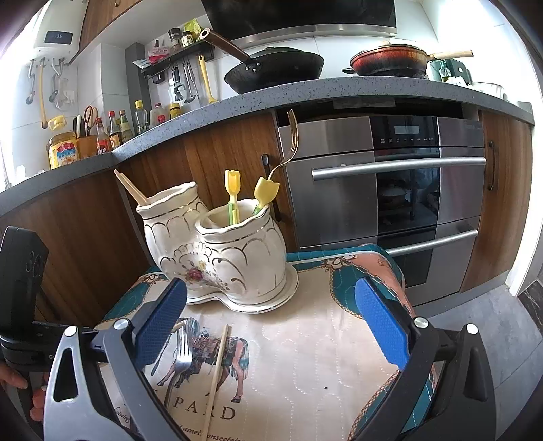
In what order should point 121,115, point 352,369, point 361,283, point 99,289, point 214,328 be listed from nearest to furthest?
point 361,283 → point 352,369 → point 214,328 → point 99,289 → point 121,115

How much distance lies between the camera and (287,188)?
0.46 meters

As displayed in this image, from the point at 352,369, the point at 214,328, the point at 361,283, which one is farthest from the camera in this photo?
the point at 214,328

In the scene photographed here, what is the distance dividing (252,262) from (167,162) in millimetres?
409

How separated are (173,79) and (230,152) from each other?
80.3 centimetres

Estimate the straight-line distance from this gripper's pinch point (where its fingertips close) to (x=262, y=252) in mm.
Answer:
69

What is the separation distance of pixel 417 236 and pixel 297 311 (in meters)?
0.45

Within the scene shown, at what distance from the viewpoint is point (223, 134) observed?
42.5 cm

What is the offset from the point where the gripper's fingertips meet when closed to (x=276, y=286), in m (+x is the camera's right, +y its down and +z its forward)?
(0.007, 0.034, 0.093)

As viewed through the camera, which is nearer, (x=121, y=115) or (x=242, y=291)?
(x=242, y=291)

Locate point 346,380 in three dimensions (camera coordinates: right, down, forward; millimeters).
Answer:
(65, 132, 129)

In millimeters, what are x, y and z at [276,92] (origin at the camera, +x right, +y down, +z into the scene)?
(15, -253, 351)

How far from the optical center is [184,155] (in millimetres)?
455

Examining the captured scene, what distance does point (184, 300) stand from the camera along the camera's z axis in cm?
10.4

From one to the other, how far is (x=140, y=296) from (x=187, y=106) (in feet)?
3.15

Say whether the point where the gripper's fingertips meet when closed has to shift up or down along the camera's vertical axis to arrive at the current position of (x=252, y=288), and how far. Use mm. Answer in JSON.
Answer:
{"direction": "down", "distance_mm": 30}

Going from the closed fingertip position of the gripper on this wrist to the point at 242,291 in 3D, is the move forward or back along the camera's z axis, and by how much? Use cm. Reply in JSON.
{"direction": "forward", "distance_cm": 7.5}

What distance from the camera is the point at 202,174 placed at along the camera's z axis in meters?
0.47

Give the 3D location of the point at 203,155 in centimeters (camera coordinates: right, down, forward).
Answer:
(-15.2, -15.5, 44.9)

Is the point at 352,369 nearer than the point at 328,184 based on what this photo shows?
Yes

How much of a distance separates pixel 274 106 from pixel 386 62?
1.553 feet

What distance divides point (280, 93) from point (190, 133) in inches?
8.72

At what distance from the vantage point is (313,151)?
0.42 meters

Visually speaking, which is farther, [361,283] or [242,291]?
[242,291]

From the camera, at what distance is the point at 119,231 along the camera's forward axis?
0.49 m

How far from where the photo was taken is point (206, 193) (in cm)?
48.7

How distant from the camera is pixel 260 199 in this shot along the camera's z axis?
0.21 metres
